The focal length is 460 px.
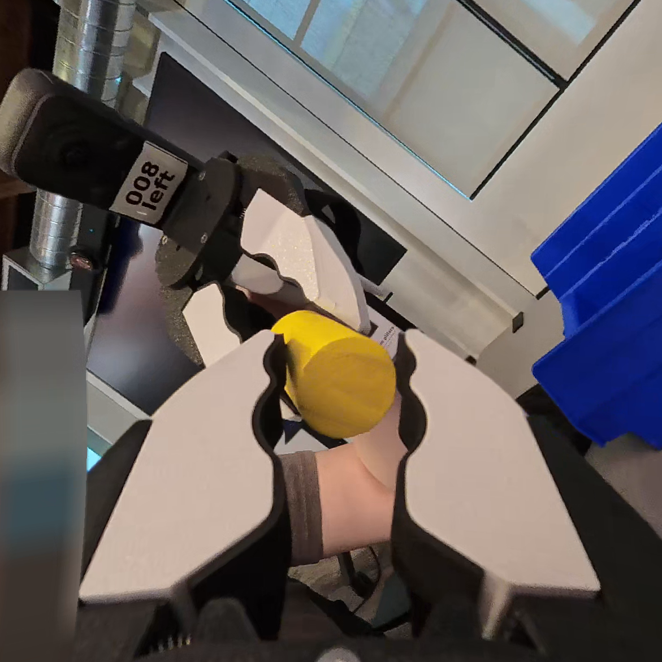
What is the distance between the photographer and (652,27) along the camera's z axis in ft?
7.01

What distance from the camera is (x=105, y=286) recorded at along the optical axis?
2.12 metres

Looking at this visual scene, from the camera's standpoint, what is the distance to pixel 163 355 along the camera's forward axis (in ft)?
7.45

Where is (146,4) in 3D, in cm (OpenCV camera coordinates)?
(-99.6, -175.5, 263.3)

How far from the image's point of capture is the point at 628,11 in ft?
7.15

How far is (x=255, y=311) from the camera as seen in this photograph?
0.780ft

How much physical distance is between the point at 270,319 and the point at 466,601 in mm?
198

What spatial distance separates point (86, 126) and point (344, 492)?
14.21 inches

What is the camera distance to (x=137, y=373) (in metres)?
2.34

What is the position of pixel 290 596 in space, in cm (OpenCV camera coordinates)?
(-4.0, 26.6, 43.7)

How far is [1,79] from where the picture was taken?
9.602 ft

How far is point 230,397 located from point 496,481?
0.186 feet

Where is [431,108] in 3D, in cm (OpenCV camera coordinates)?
(58.2, -126.1, 269.4)

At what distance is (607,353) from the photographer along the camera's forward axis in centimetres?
25.1

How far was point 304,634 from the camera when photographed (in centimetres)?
41.8
